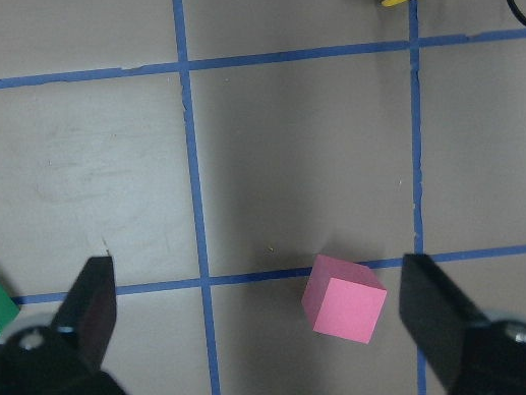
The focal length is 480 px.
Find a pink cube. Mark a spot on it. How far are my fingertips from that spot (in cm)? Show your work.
Where the fingertips would meet: at (257, 264), depth ≈ 15.9 cm
Pink cube: at (344, 295), depth ≈ 47.2 cm
Forward = object depth - fingertip depth = 47.2 - 15.9 = 31.3 cm
Right of the fingertips ≈ 10.9 cm
Down from the fingertips ≈ 10.7 cm
Total distance = √(forward² + right² + down²) = √(31.3² + 10.9² + 10.7²) = 34.8 cm
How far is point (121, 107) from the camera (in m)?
0.495
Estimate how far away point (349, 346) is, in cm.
54.5
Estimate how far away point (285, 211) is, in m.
0.518
